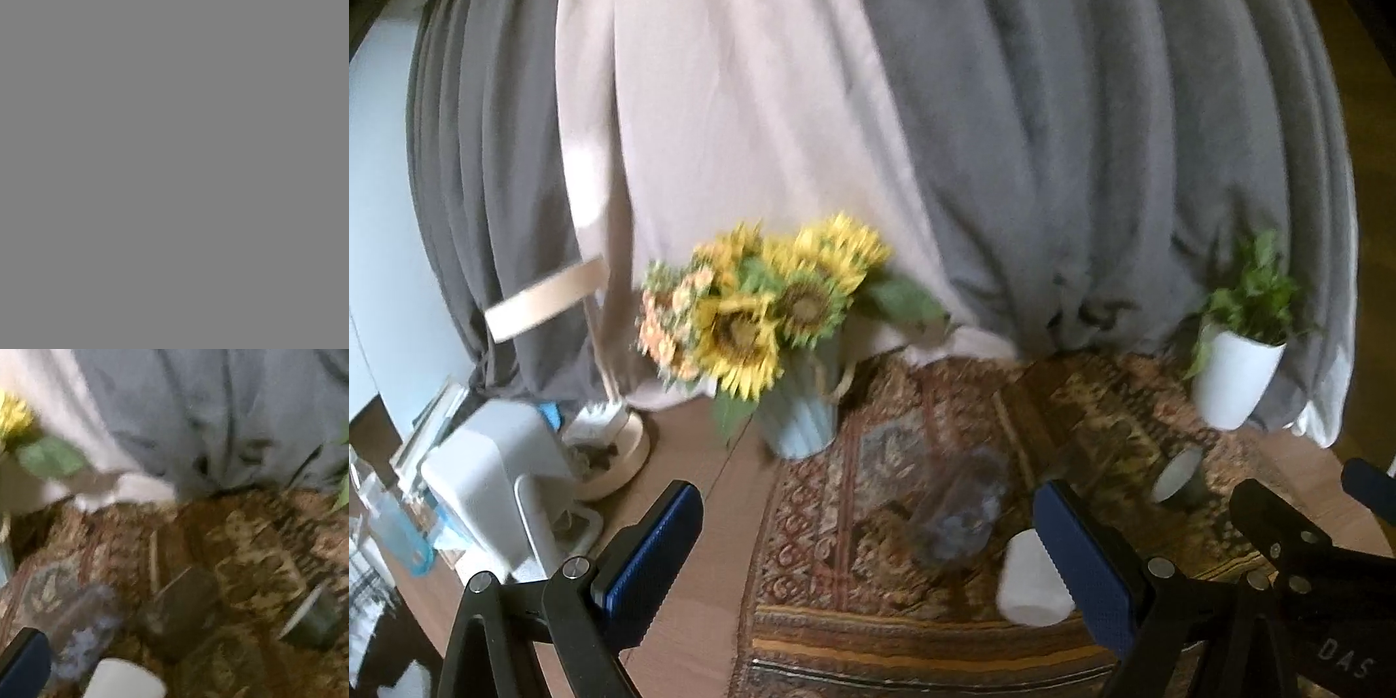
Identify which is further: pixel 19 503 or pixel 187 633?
pixel 19 503

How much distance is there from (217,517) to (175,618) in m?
0.27

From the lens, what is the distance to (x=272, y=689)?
33.9cm

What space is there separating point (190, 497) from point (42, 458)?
242 millimetres

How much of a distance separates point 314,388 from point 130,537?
35.2 cm

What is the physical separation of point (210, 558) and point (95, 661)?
22.6 cm

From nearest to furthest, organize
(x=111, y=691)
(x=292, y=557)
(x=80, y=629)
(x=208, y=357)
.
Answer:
(x=111, y=691)
(x=80, y=629)
(x=208, y=357)
(x=292, y=557)

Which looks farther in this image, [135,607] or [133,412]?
[133,412]

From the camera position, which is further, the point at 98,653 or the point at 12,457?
the point at 12,457

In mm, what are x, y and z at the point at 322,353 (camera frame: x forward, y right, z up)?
(490, 215, 255)

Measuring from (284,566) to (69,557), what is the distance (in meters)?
0.32

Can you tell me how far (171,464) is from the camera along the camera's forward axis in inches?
22.00

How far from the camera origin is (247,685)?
34.8 cm

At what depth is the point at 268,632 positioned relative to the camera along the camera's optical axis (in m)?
0.40

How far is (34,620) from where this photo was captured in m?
0.46

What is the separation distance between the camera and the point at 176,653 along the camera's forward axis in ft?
1.23

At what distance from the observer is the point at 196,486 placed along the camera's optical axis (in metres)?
0.59

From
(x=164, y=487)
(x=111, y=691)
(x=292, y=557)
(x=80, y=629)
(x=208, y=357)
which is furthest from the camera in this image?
(x=164, y=487)

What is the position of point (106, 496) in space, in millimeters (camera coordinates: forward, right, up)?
(639, -117, 46)

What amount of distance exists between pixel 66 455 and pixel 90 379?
13.7cm

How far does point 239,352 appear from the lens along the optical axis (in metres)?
0.45

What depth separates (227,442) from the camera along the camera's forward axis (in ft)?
1.76

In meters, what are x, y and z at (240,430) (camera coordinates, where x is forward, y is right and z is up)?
(0.518, 0.092, 0.131)
